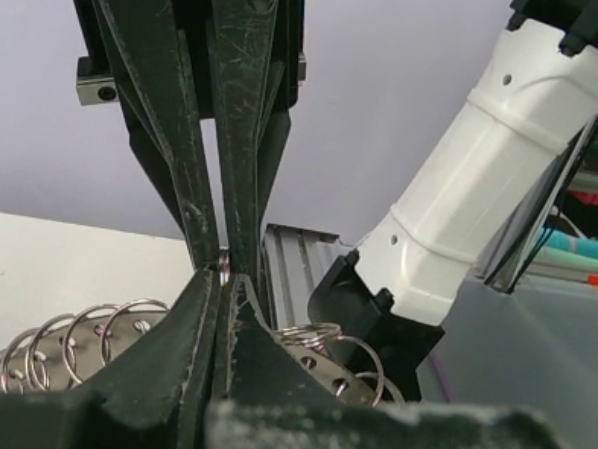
[request] How far away from the viewer does pixel (25, 207) sit?
1. 139 centimeters
2. 98 centimeters
3. 69 centimeters
4. 197 centimeters
[reply] 3
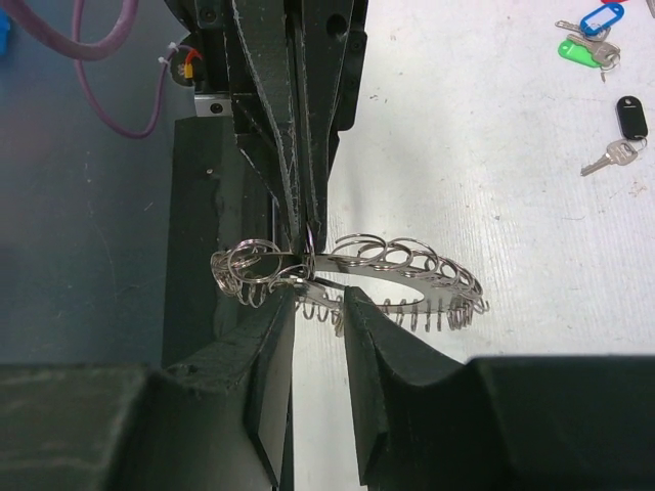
[request] How far away from the viewer does pixel (495, 310) sit?
1. 38 centimeters
2. 4 centimeters
3. 9 centimeters
4. 19 centimeters
[reply] 1
